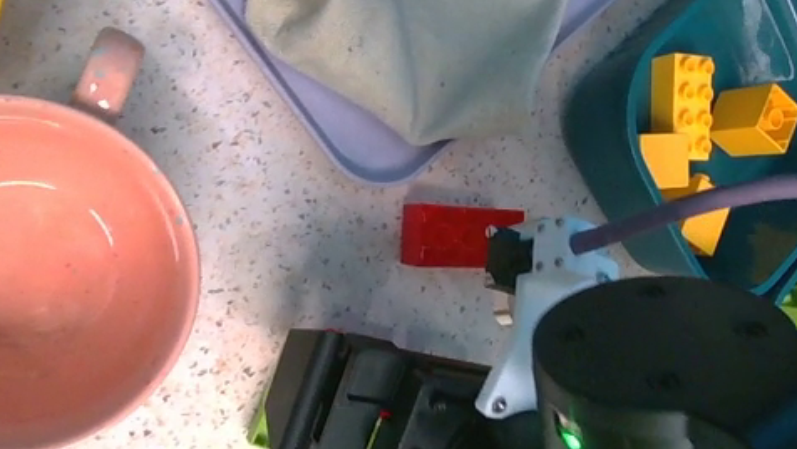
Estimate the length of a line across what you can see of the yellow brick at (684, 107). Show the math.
Actual size ≈ 3.6 cm
Edge pixels: (652, 107), (709, 107)
Apparent size = 709 - 652 = 57 px
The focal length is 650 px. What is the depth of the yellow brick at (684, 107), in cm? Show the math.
Depth = focal length * actual size / apparent size = 650 * 3.6 / 57 = 41.1 cm
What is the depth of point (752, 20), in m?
0.445
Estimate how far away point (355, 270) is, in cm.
33.7
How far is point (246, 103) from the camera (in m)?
0.307
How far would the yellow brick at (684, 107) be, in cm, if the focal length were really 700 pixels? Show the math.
Depth = focal length * actual size / apparent size = 700 * 3.6 / 57 = 44.2 cm
